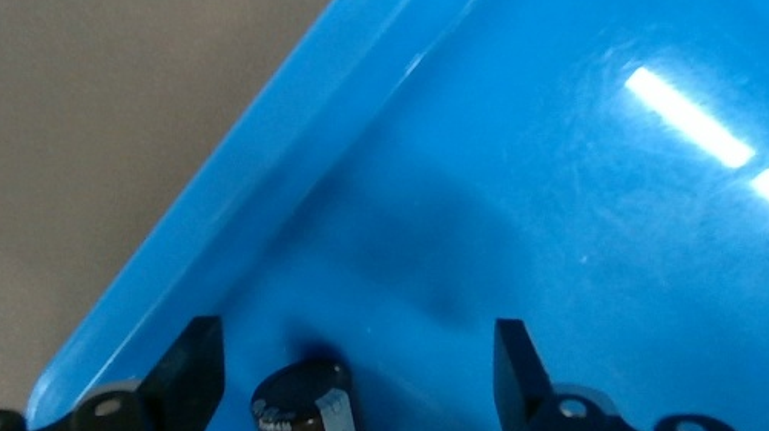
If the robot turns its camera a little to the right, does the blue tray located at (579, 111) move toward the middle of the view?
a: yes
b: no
a
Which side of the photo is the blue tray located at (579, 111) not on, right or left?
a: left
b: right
a
